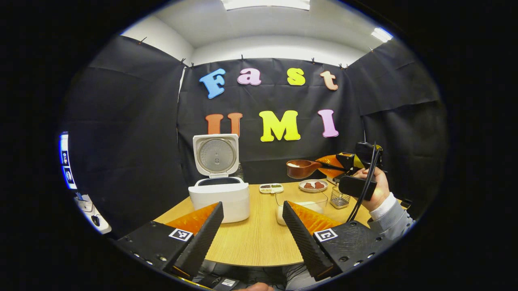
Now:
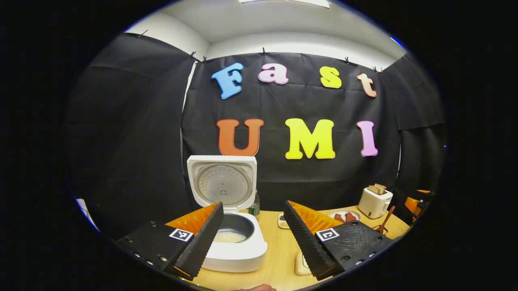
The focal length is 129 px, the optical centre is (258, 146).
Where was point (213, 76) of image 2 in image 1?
[201, 80]
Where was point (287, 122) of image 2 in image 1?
[260, 114]
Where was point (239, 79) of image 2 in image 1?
[222, 82]
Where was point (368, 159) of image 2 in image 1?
[330, 140]
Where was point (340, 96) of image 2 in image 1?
[304, 91]
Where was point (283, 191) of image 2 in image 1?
[261, 168]
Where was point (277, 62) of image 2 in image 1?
[252, 67]
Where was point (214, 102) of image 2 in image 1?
[202, 101]
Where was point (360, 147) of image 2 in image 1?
[321, 130]
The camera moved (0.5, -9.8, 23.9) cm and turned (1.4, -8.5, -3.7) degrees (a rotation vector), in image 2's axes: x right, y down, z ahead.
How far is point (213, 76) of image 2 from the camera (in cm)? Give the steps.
In image 1: (201, 80)
Lens distortion: too large to triangulate
Estimated depth: about 83.9 cm
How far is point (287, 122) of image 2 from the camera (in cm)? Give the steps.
In image 1: (260, 114)
Lens distortion: too large to triangulate
Estimated depth: about 78.0 cm
